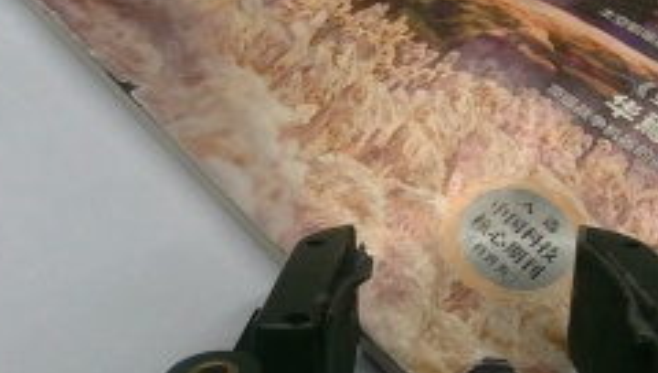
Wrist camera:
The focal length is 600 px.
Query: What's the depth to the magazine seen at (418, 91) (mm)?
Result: Looks like 138 millimetres.
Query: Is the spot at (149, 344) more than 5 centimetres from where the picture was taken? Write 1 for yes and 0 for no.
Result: 1
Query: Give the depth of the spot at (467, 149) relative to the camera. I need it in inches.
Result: Looks like 4.9 inches.
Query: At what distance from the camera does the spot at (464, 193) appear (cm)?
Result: Looks like 11.6 centimetres.
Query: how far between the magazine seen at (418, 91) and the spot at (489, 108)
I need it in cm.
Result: Straight line: 1.7 centimetres.
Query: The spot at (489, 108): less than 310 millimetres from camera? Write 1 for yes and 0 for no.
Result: 1
